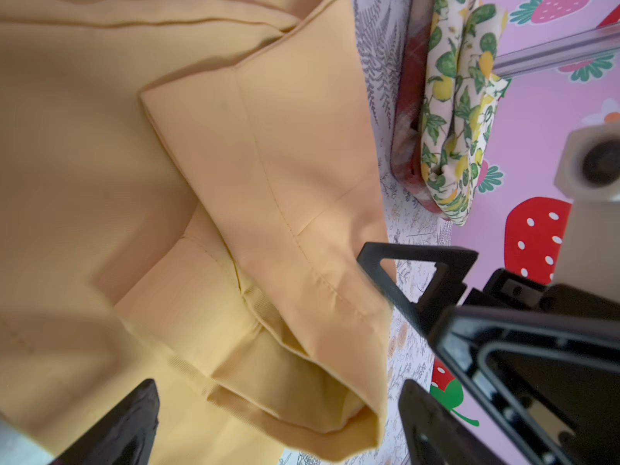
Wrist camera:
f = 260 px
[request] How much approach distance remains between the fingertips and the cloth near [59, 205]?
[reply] around 20mm
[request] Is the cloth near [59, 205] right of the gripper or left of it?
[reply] left
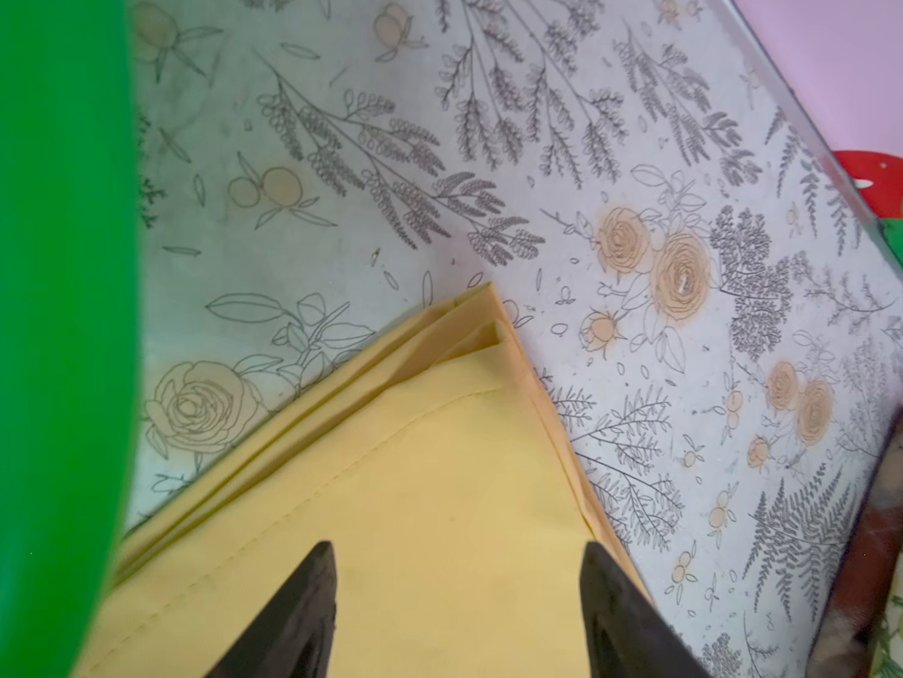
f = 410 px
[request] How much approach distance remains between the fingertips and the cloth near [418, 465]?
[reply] around 54mm
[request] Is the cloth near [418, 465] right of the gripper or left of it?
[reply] left
